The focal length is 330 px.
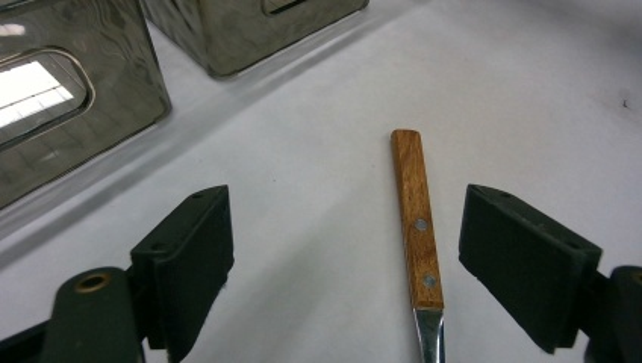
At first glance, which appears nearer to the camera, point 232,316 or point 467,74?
point 232,316

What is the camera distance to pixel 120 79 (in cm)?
14.1

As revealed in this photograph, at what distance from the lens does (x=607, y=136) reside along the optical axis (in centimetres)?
22.4

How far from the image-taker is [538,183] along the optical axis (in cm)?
19.2

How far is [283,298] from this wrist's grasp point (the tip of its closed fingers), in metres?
0.057

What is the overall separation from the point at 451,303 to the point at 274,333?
80mm

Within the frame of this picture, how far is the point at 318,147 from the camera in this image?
7.20 inches

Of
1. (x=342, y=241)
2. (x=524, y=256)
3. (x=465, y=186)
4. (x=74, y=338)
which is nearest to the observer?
(x=74, y=338)

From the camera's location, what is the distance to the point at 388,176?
18.0 centimetres

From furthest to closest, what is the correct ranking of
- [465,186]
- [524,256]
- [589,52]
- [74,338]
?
[589,52]
[465,186]
[524,256]
[74,338]

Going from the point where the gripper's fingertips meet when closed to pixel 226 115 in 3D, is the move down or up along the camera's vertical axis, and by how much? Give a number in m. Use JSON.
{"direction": "up", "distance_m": 0.044}

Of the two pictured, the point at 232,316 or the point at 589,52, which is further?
the point at 589,52

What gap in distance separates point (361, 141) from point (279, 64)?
77mm

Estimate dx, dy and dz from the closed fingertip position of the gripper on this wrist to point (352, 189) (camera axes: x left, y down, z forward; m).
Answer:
(-0.006, -0.002, 0.060)

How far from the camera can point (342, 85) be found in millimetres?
211

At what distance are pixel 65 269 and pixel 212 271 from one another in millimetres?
95

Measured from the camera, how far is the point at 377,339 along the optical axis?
5.35 inches

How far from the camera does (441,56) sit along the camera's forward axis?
24.3cm

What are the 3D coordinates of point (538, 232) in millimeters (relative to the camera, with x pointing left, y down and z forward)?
(-47, 11, 70)

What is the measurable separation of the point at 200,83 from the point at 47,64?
8.6 cm

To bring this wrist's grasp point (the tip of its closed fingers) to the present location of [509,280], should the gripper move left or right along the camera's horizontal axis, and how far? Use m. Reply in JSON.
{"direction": "right", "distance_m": 0.035}

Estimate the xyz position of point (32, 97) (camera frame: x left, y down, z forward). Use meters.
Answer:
(0.104, -0.030, 0.118)

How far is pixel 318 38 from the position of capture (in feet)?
0.761

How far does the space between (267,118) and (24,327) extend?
0.137m

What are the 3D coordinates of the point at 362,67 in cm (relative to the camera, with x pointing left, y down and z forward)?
(-3.0, -7.8, 22.4)

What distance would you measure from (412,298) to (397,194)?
5.5 cm

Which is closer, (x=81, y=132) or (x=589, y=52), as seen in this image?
(x=81, y=132)
